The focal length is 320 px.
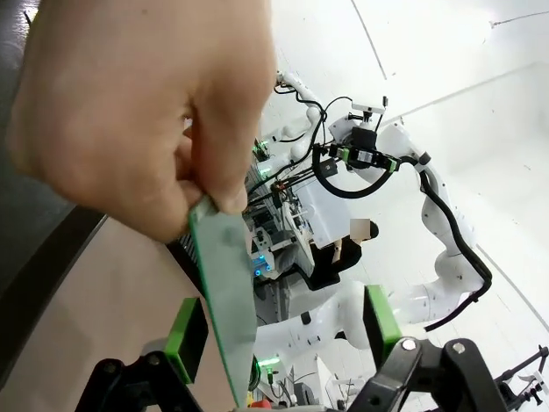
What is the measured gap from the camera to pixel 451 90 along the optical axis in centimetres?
396.5

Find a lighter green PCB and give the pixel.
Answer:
(224, 289)

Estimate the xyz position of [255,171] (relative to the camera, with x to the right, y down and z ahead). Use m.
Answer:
(-0.142, -0.259, 2.391)

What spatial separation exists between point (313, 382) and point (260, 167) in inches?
65.68

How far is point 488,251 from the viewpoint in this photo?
3.157 meters

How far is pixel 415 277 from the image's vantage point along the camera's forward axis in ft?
11.787

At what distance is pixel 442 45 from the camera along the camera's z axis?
11.906 ft

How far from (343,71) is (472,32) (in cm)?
211.2

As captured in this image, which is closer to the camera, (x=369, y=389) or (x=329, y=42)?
(x=369, y=389)

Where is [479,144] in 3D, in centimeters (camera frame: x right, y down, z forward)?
(330.0, -100.3, 432.8)

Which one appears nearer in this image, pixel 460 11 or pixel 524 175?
pixel 460 11

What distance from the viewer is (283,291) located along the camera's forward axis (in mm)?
3865

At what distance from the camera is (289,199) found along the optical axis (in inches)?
105.35

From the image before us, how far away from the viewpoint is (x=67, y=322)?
23.1 centimetres

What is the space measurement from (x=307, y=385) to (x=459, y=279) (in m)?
0.748

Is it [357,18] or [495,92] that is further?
[495,92]

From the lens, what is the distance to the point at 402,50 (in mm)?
3731

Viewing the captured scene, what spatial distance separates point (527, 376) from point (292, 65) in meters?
4.012
